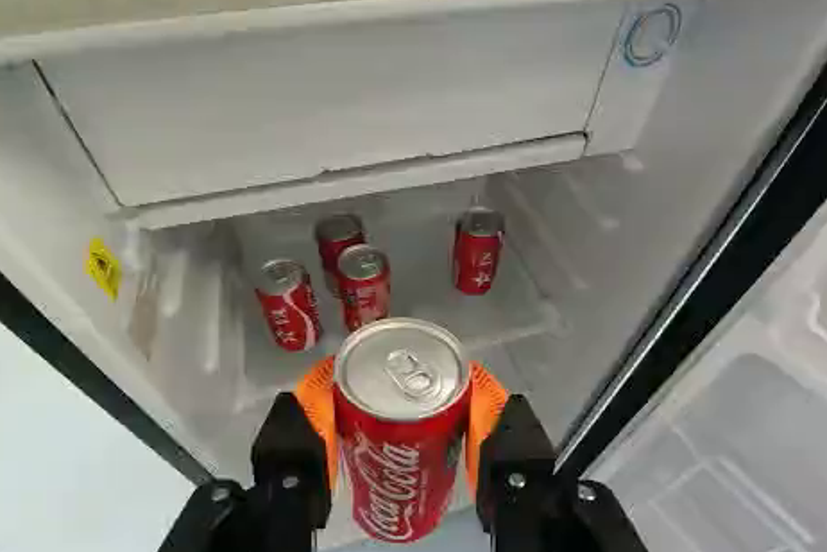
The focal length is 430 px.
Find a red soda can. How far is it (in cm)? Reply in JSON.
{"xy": [285, 293], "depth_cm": 43.1}
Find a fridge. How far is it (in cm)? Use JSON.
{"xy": [110, 110], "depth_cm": 22.1}
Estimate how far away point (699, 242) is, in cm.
32.2
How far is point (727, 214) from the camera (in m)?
0.299
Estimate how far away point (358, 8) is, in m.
0.153
